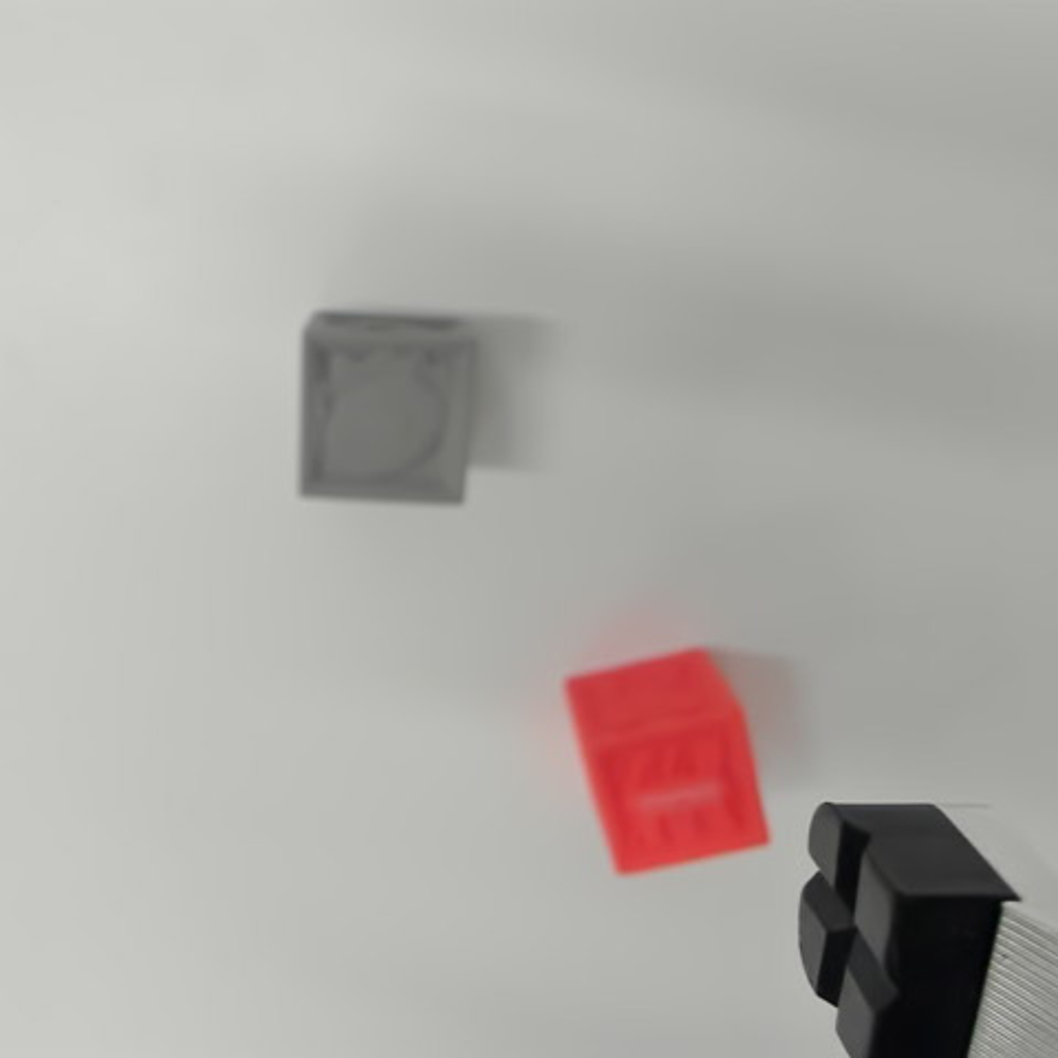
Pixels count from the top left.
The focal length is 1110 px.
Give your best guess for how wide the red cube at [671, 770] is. 0.05 meters
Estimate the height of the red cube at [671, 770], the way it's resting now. 0.05 meters
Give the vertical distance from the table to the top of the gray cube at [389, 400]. 0.05 meters
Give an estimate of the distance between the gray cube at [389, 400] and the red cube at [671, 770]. 0.16 meters
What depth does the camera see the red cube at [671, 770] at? 0.38 meters
